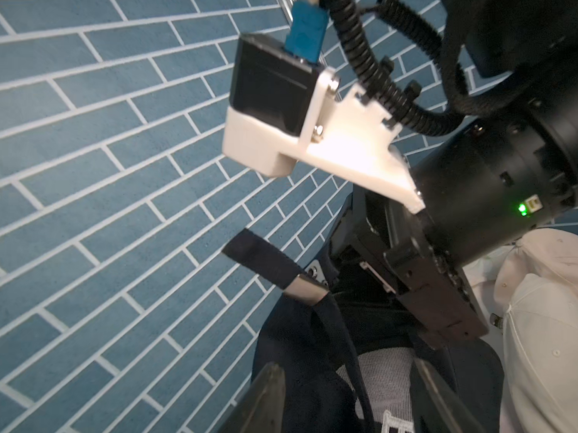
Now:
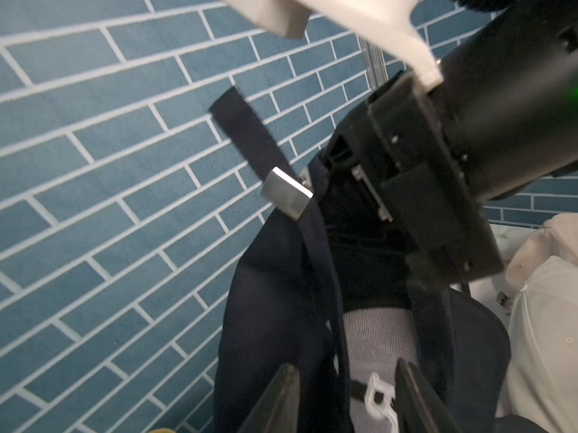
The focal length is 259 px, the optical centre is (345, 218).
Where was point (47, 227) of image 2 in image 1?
[58, 335]
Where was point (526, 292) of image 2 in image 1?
[511, 312]
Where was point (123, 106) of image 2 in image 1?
[123, 208]
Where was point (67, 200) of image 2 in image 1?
[76, 304]
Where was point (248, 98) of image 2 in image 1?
[234, 176]
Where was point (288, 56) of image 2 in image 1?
hidden
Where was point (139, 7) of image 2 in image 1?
[133, 122]
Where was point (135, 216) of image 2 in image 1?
[140, 306]
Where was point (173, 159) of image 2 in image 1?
[171, 245]
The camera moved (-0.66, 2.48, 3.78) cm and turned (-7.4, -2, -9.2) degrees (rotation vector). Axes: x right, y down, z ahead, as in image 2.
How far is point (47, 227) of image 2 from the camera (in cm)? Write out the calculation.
In image 1: (58, 335)
Lens distortion: small, but non-square pixels can throw off triangulation
Depth ≈ 30.1 cm
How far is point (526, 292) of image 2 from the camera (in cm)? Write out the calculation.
In image 1: (511, 312)
Lens distortion: small, but non-square pixels can throw off triangulation
Depth ≈ 34.3 cm
